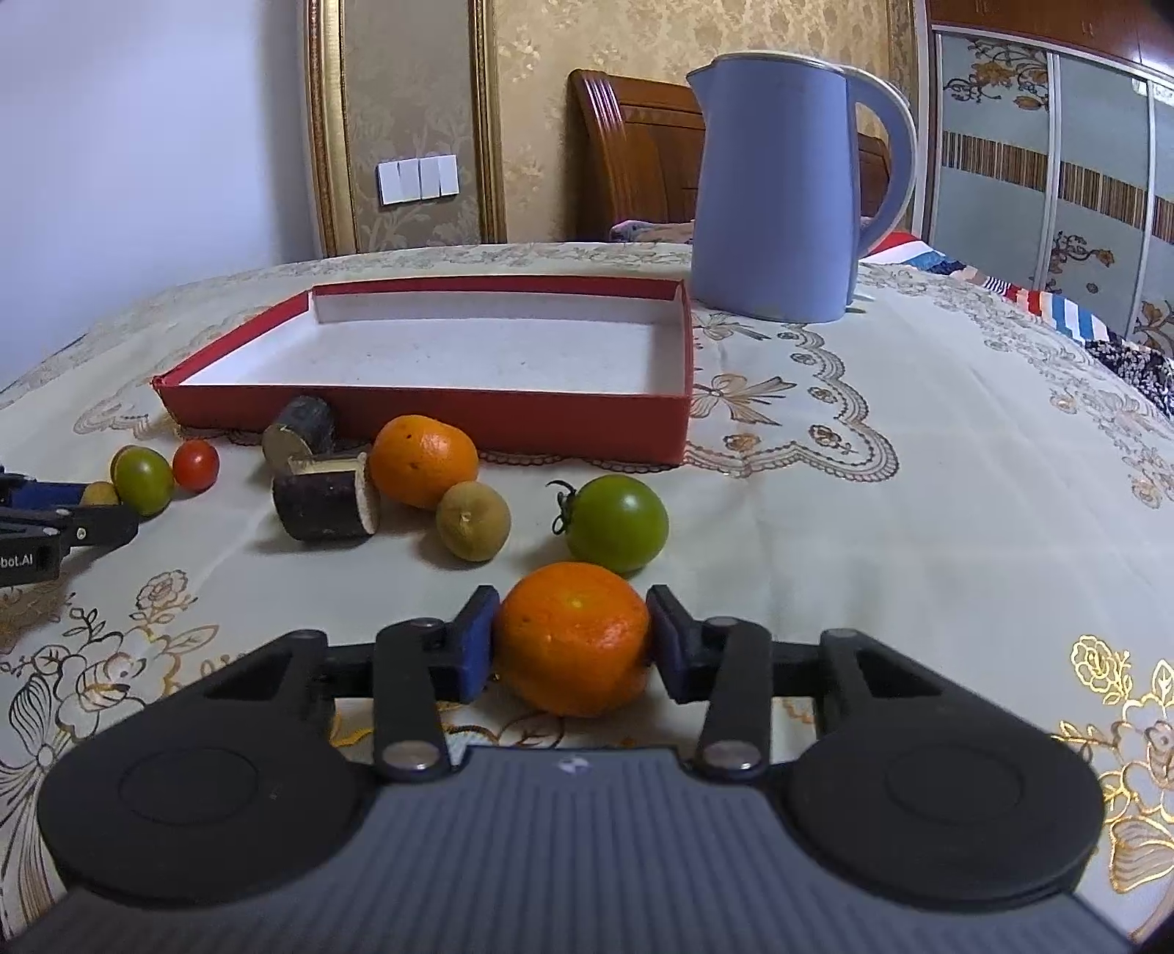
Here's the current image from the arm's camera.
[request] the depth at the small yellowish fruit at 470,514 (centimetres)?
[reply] 18.4 centimetres.
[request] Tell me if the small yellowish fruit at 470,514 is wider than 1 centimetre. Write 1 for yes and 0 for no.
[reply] 1
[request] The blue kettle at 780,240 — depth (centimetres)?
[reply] 39.0 centimetres.
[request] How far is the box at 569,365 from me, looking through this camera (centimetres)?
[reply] 32.9 centimetres.
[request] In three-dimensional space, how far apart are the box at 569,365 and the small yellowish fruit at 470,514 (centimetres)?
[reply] 16.7 centimetres.
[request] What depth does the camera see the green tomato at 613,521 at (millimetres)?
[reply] 172 millimetres.
